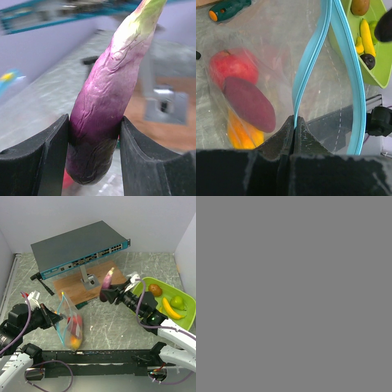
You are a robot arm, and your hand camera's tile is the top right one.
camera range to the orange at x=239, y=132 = 30.1 centimeters
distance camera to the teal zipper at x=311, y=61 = 12.1 centimeters
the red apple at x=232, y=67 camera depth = 28.3 centimeters
